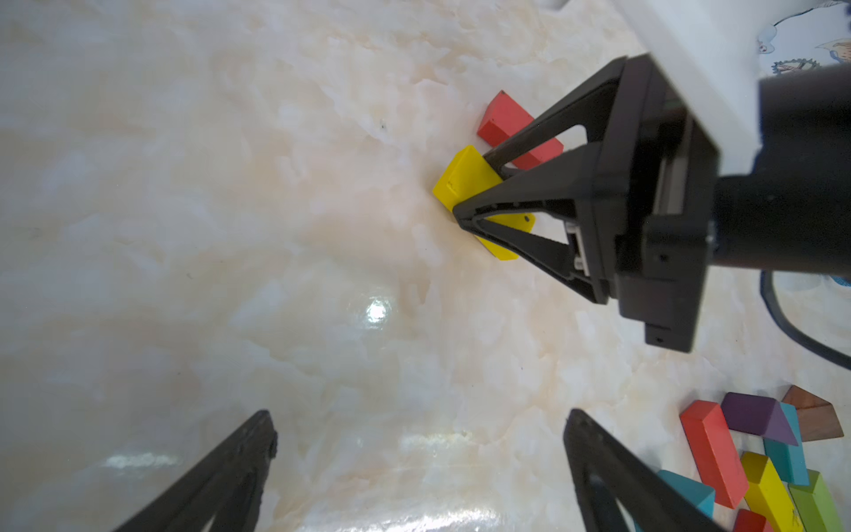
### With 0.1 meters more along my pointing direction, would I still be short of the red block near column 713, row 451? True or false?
false

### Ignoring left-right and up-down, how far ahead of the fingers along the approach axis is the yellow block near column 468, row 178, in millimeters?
101 millimeters

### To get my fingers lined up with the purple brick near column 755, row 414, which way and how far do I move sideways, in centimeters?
25.7 centimeters right

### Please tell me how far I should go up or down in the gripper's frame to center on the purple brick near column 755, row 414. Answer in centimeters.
11.6 centimeters down

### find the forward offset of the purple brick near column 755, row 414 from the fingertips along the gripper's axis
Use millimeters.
91 millimeters

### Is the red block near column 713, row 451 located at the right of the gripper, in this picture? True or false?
true

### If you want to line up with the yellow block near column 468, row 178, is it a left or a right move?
right

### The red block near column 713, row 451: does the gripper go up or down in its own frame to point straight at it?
down

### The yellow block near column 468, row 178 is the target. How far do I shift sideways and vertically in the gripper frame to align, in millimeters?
25 millimeters right and 51 millimeters up

